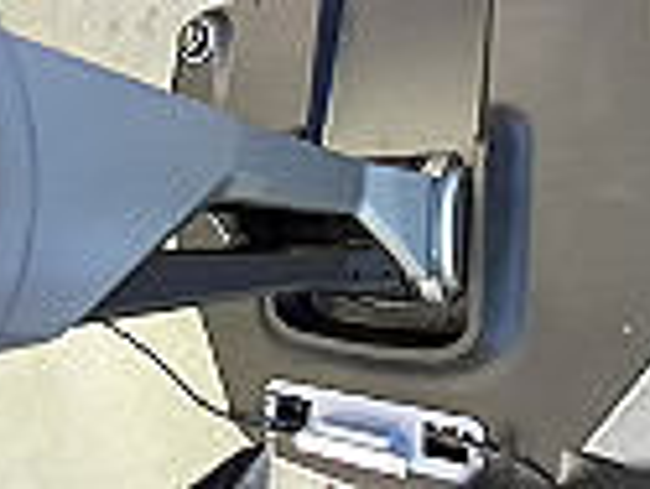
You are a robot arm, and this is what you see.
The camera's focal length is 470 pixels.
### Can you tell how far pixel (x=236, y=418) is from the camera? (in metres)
About 0.499 m.

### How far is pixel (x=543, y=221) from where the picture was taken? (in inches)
14.4 in.

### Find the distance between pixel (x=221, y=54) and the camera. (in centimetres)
58.6 cm or so.

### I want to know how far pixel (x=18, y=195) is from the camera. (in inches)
About 3.7 in.

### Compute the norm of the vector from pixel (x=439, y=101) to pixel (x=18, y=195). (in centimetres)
I'd say 43.7 cm.

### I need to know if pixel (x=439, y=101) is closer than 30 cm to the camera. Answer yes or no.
no

